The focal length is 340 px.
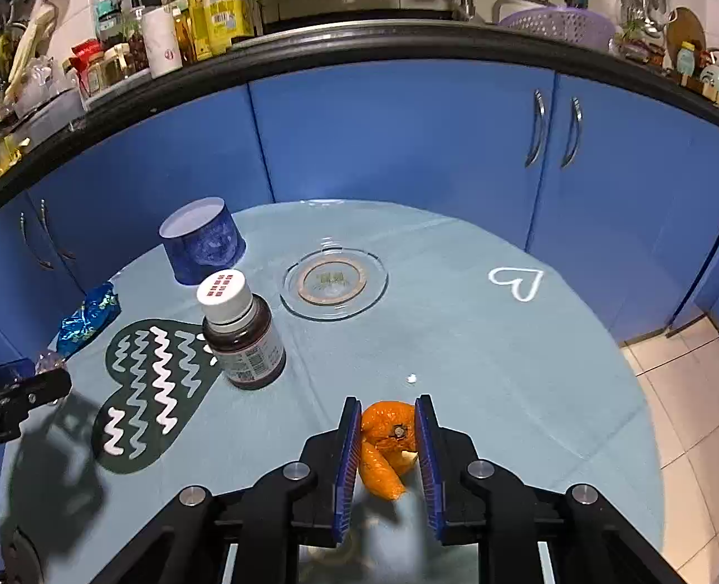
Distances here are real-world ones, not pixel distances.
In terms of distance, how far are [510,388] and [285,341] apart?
0.498 feet

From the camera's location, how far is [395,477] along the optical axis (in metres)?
0.110

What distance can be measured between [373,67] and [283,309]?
0.888 ft

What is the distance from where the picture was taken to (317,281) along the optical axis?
0.275m

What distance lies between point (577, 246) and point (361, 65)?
1.552 feet

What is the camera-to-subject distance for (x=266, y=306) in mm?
200

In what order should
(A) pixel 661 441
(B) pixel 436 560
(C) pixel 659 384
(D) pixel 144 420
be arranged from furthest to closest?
(C) pixel 659 384, (A) pixel 661 441, (D) pixel 144 420, (B) pixel 436 560

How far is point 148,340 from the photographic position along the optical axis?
25.0 cm

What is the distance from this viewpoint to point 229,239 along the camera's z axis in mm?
299

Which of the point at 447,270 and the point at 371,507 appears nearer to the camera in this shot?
the point at 371,507

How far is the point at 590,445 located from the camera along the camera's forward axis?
14.8 cm

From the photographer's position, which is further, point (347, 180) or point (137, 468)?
point (347, 180)

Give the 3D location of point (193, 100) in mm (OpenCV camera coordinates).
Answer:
(-186, -214, 303)

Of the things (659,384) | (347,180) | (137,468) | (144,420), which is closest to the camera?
(137,468)

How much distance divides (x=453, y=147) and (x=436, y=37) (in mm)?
144

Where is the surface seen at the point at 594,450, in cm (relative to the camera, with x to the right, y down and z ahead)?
(13.2, 8.8, 14.5)

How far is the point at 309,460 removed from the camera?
0.084 meters

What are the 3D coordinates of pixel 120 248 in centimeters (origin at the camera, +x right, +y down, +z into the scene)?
(-34.6, -6.9, 40.3)

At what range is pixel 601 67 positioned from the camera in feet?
0.984

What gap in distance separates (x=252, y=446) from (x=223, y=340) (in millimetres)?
63

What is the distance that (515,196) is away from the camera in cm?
44.4

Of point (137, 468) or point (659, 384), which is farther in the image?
point (659, 384)

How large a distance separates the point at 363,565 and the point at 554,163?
19.96 inches
